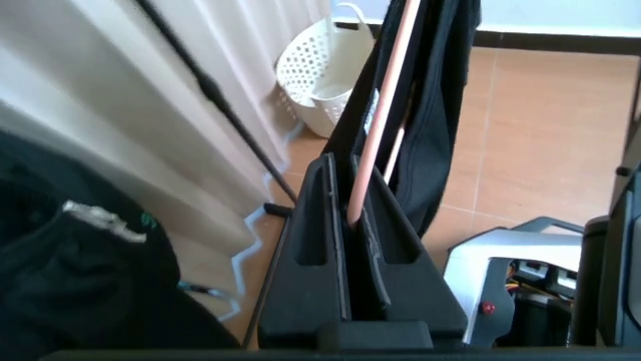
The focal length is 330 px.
Which is more close to camera, pixel 216,232 or pixel 113,30? Answer in JSON. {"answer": "pixel 113,30"}
Which is more close to camera, pixel 36,297 or pixel 80,122? Answer in JSON. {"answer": "pixel 36,297"}
Which is more close to camera, pixel 472,197 or pixel 239,33? Answer in JSON. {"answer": "pixel 239,33"}
what is distance of pixel 173,14 to the camera
Report lengths in millimeters. Answer in JSON. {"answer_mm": 768}
Pixel 472,197 and pixel 113,30: distance, in millimeters? Answer in JSON. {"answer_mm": 1206}
How far is pixel 80,122 from pixel 239,33, in millimeters? Answer in JSON. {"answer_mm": 537}
